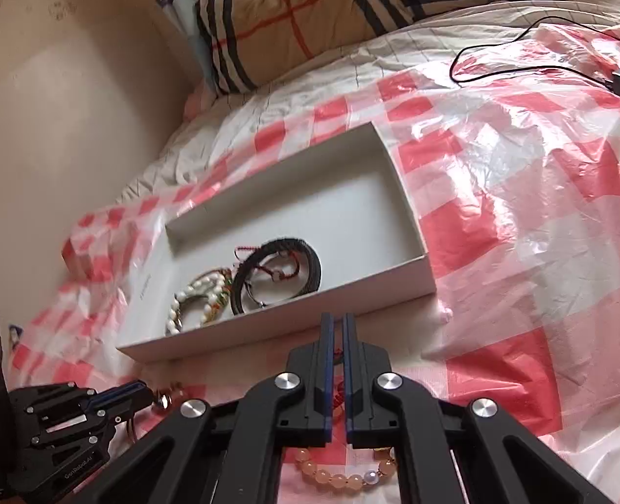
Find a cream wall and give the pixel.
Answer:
[43,117]

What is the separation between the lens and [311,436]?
6.4cm

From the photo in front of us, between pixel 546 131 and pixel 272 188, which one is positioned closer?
pixel 546 131

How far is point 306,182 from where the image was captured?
1.031 ft

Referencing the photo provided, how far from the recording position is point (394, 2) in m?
0.585

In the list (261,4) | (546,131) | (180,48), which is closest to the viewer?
(546,131)

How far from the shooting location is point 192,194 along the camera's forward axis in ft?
1.656

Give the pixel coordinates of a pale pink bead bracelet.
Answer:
[347,479]

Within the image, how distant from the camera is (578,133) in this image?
0.478 feet

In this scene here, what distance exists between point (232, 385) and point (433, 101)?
0.358 metres

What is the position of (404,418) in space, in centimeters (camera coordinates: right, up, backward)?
(2.1, -3.9, -6.0)

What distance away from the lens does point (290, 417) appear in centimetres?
6.8

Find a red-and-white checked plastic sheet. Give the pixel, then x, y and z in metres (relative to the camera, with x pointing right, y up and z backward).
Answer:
(582, 264), at (0.139, -0.007, -0.108)

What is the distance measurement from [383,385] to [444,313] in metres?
0.100

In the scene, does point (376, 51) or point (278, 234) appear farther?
point (376, 51)

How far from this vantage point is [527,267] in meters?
0.130

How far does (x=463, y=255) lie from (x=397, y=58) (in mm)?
523

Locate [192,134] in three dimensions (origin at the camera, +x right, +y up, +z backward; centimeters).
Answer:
(-37.4, 36.0, -83.8)

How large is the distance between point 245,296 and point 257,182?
0.135 meters

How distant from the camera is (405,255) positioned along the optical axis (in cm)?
19.6
